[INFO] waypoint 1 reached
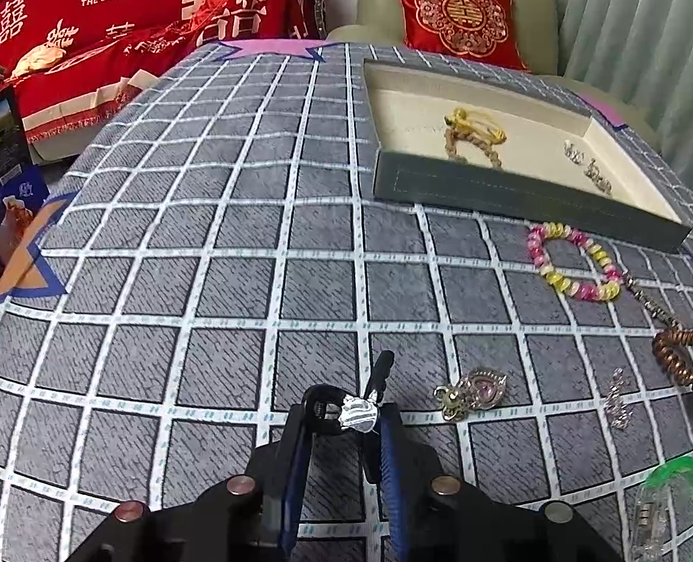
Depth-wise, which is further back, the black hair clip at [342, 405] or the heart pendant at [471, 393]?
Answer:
The heart pendant.
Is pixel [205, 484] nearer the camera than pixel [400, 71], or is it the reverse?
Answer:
Pixel [205, 484].
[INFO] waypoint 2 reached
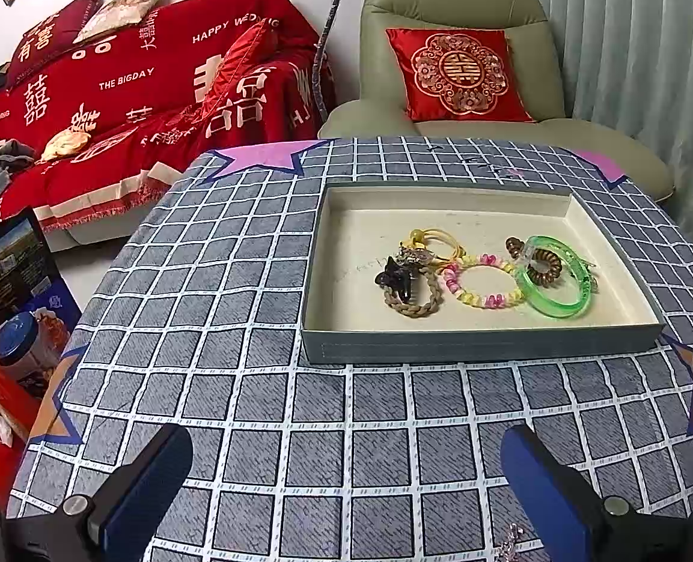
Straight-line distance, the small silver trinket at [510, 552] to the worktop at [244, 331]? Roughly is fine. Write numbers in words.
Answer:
Two hundred forty-three millimetres.
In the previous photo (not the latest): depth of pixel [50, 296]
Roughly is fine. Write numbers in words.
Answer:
One hundred fifty-six millimetres.
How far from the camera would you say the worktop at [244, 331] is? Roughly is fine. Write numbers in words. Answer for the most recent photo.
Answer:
Two hundred eighty-two millimetres.
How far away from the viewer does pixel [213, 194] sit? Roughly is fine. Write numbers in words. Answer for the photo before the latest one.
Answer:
Two hundred eighteen millimetres.
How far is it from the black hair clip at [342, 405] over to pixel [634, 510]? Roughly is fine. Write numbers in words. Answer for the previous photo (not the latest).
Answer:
One hundred fifty-three millimetres.
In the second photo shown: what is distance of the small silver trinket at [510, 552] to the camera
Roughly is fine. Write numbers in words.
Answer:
One hundred forty-eight millimetres.
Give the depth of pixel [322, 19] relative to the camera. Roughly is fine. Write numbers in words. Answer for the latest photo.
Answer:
One thousand four hundred fourteen millimetres.
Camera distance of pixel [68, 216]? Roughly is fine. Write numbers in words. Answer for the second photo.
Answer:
One thousand eighty-eight millimetres.
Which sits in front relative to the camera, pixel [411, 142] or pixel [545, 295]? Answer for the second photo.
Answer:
Pixel [545, 295].
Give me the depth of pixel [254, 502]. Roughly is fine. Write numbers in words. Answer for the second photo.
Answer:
One hundred eighty-two millimetres.
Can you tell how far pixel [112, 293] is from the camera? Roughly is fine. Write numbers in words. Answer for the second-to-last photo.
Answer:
One hundred sixty-three millimetres.
